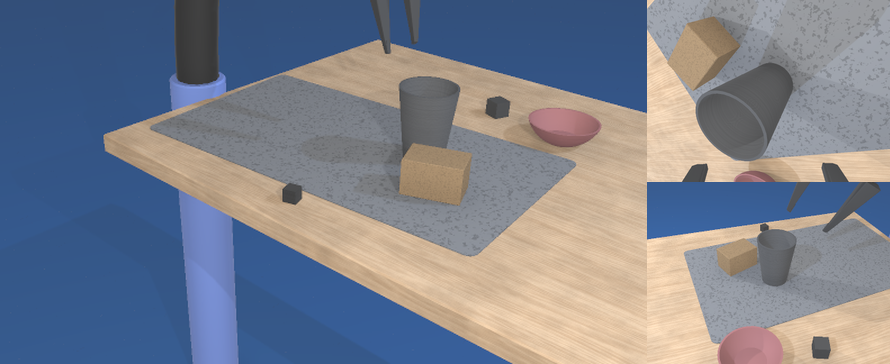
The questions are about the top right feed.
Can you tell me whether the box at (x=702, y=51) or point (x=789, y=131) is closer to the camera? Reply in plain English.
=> Comparing the box at (x=702, y=51) and point (x=789, y=131), the smaller distance from the camera belongs to the box at (x=702, y=51).
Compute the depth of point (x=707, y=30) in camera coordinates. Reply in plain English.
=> The distance between the camera and point (x=707, y=30) comes out to 23.5 cm.
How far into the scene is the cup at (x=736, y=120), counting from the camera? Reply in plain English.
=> The camera is separated from the cup at (x=736, y=120) by 23.7 cm.
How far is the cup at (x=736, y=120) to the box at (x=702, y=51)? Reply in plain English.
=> The cup at (x=736, y=120) and the box at (x=702, y=51) are 8.8 cm apart.
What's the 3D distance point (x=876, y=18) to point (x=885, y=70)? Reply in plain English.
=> Measured in 3D, the distance from point (x=876, y=18) to point (x=885, y=70) is 5.1 cm.
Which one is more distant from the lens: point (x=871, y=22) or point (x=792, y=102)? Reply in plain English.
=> Of point (x=871, y=22) and point (x=792, y=102), the one with the larger depth is point (x=792, y=102).
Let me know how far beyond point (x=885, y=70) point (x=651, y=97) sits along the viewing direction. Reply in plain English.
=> Subtracting the depth of point (x=885, y=70) from that of point (x=651, y=97) gives 21.7 cm.
